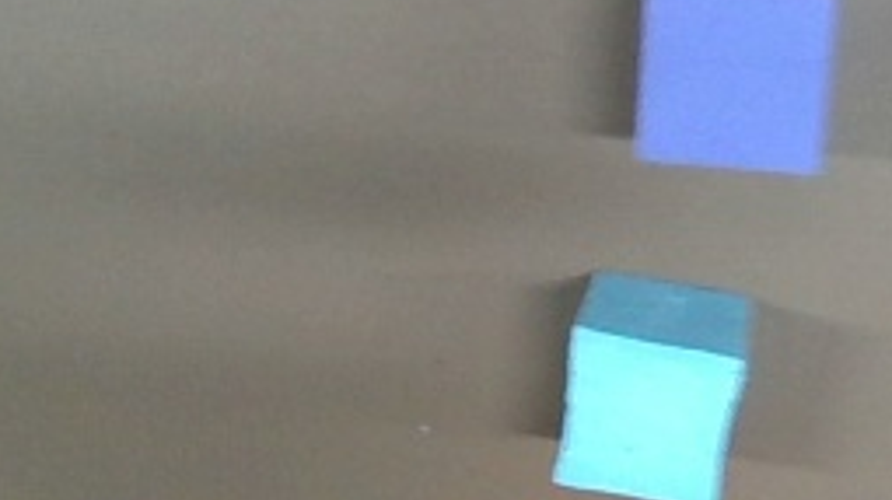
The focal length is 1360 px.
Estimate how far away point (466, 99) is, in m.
0.501
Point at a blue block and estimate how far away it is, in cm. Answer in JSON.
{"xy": [739, 36], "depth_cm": 42.8}
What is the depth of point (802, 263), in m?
0.505
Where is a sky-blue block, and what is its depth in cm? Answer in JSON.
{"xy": [659, 351], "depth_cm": 46.4}
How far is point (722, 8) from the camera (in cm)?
42.6
